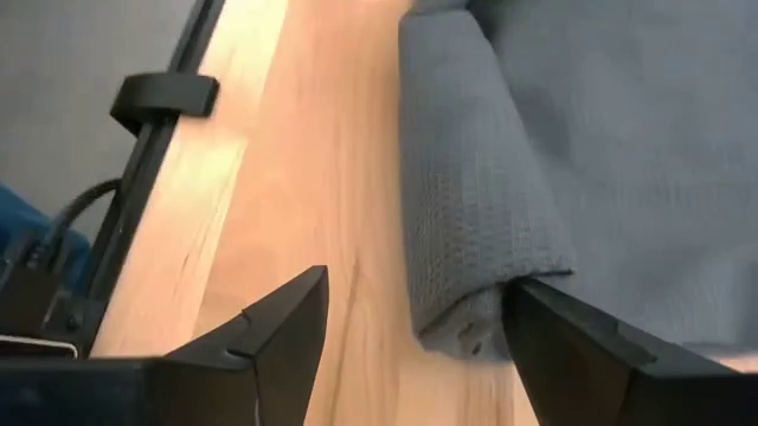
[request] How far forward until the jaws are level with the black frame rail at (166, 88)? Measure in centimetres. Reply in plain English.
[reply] Still 13.1 cm.
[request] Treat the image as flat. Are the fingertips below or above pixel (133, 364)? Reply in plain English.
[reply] In the image, the fingertips are above pixel (133, 364).
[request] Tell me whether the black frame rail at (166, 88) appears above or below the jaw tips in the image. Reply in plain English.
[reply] In the image, the black frame rail at (166, 88) is above the jaw tips.
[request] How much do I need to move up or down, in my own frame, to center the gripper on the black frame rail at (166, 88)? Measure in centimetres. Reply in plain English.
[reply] Estimate: 4.8 cm up.
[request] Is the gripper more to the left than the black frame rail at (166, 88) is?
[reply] no
